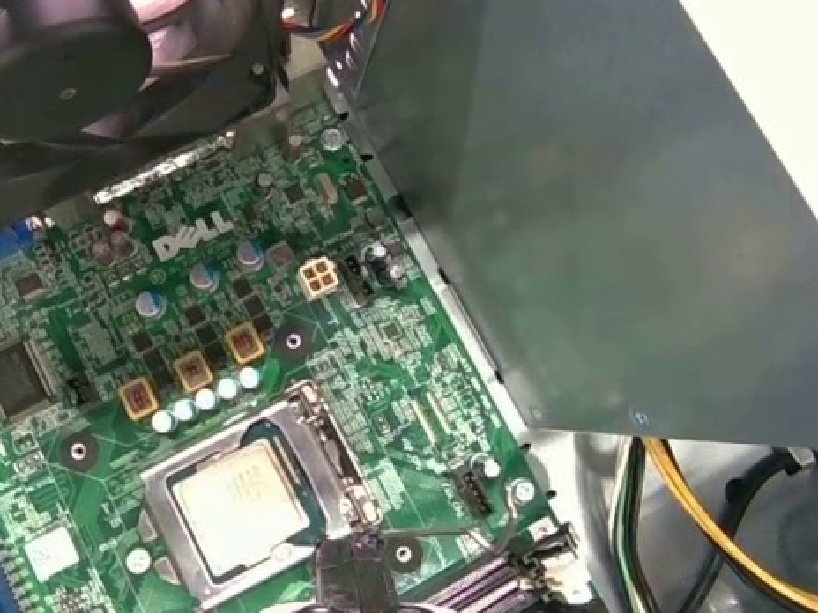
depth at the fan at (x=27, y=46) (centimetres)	12.0
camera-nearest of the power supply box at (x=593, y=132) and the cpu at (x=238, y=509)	power supply box
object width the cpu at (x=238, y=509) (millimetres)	33
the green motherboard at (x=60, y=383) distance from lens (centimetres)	21.9
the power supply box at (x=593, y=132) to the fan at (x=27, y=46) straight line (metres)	0.104
